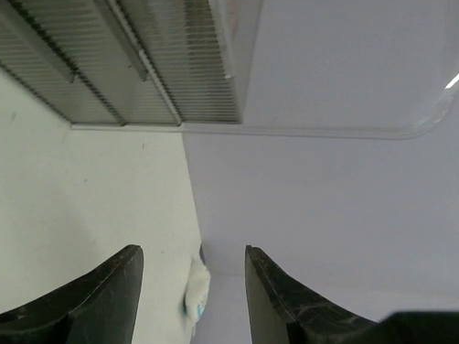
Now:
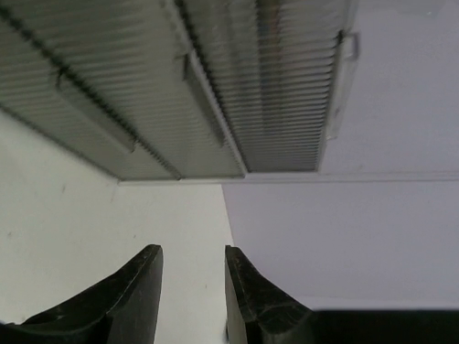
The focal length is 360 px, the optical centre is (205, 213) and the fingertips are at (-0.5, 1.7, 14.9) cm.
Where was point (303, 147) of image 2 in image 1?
[219, 93]
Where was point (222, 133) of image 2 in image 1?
[147, 71]
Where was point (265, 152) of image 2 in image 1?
[190, 97]
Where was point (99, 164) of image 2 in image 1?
[50, 102]
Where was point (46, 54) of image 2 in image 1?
out of view
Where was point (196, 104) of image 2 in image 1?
[112, 33]
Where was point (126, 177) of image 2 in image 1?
[76, 120]
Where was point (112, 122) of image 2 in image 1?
[52, 51]
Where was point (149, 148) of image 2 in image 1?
[91, 87]
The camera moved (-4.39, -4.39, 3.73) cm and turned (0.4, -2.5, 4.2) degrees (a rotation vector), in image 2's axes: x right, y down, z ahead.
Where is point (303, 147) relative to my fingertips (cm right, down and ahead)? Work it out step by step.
In image 1: (219, 93)
Lens distortion: small
Without the rotation = (219, 93) rotated by (-0.4, 2.5, -4.2) degrees = (226, 94)
Parallax in x = 226 - 303 = -77 px
Pixels from centre = 226 - 205 = 21 px
Depth = (focal length * move right - pixels from centre * move ahead) / parallax = (360 * (-4.39) - 21 * 3.73) / (-77) = (-1580.4 - 78.33) / (-77) = -1658.73 / (-77) = 21.5 cm
Right of the camera = (x - centre x) * depth / focal length = (303 - 205) * 21.5 / 360 = 5.9 cm
Down from the camera = (y - centre y) * depth / focal length = (147 - 213) * 21.5 / 360 = -3.9 cm
From the fingertips = (right, down, depth) - fingertips = (5.9, -3.9, 21.5) - (-0.5, 1.7, 14.9) = (6.4, -5.6, 6.6) cm
Is that point where the fingertips would close? no
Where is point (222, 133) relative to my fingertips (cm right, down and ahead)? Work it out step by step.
In image 1: (147, 71)
Lens distortion: small
Without the rotation = (147, 71) rotated by (-0.4, 2.5, -4.2) degrees = (153, 79)
Parallax in x = 153 - 222 = -69 px
Pixels from centre = 153 - 205 = -52 px
Depth = (focal length * move right - pixels from centre * move ahead) / parallax = (360 * (-4.39) - (-52) * 3.73) / (-69) = (-1580.4 - (-193.96)) / (-69) = -1386.44 / (-69) = 20.1 cm
Right of the camera = (x - centre x) * depth / focal length = (222 - 205) * 20.1 / 360 = 0.9 cm
Down from the camera = (y - centre y) * depth / focal length = (133 - 213) * 20.1 / 360 = -4.5 cm
From the fingertips = (right, down, depth) - fingertips = (0.9, -4.5, 20.1) - (-0.5, 1.7, 14.9) = (1.4, -6.2, 5.2) cm
Is that point where the fingertips would close? no
